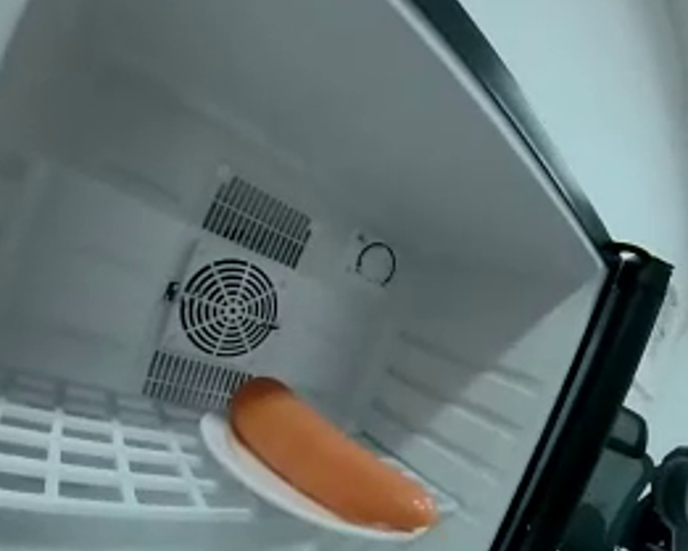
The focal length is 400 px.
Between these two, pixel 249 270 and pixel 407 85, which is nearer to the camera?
pixel 407 85

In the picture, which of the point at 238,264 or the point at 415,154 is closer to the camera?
the point at 415,154

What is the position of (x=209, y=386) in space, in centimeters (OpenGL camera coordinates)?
(-12.7, -9.6, -37.1)

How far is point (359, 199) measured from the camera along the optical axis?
1.268 feet

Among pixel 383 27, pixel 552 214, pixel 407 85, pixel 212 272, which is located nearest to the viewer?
pixel 383 27

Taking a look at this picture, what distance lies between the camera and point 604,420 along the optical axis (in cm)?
25.5

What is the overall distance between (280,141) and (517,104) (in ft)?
0.670

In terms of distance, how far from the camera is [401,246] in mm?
446

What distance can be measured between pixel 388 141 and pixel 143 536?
40.5cm

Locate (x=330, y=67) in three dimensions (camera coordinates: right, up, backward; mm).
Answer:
(-12, 114, -223)

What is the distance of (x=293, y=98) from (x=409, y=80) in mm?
98

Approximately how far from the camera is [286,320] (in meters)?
0.400

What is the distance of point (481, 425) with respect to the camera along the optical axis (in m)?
0.318

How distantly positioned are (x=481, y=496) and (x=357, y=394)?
7.71 inches

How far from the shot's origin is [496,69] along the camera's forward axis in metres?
0.184

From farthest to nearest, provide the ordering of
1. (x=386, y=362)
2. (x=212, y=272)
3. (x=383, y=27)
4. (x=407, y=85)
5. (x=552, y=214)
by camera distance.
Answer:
1. (x=386, y=362)
2. (x=212, y=272)
3. (x=552, y=214)
4. (x=407, y=85)
5. (x=383, y=27)

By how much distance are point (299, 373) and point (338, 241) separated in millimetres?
139

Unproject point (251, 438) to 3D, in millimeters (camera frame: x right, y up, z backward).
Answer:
(-67, -107, -265)

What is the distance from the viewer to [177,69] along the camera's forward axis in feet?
0.949

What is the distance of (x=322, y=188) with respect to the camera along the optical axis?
394mm

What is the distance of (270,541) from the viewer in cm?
40.9

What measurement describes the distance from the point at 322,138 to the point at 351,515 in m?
0.260

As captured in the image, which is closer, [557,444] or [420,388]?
[557,444]
